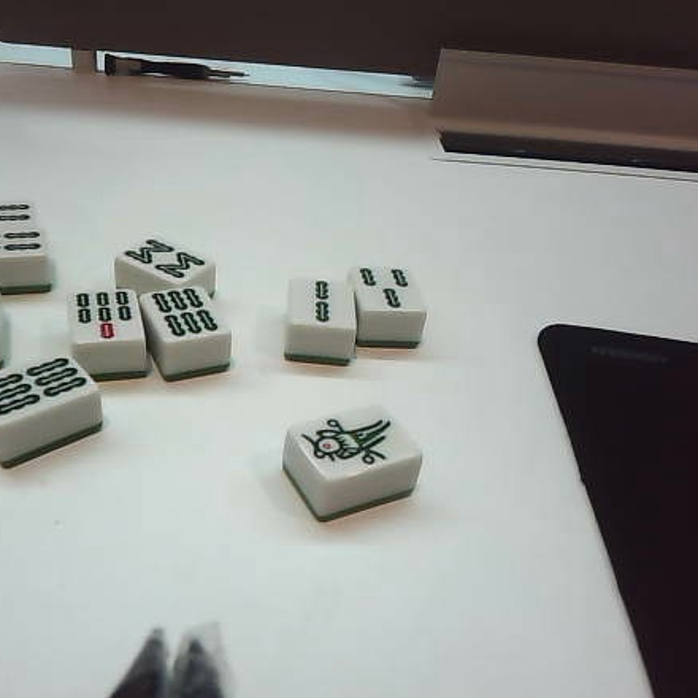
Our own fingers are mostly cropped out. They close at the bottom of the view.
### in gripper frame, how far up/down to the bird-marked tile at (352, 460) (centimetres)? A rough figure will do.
down: 7 centimetres

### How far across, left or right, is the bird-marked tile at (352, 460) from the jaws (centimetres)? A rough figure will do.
right: 5 centimetres

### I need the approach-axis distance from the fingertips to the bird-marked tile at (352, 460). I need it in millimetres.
152 millimetres

